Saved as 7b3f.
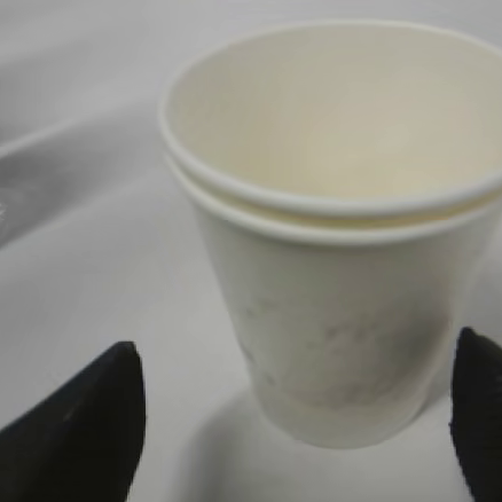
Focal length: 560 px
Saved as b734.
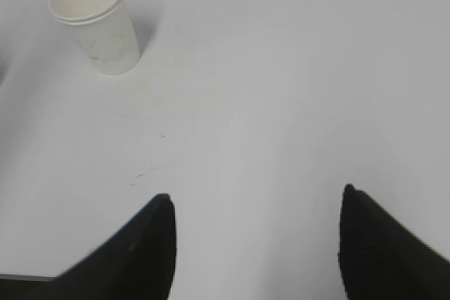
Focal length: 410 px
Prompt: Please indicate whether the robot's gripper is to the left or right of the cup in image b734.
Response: Right.

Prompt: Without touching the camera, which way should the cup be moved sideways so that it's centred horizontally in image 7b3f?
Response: Left.

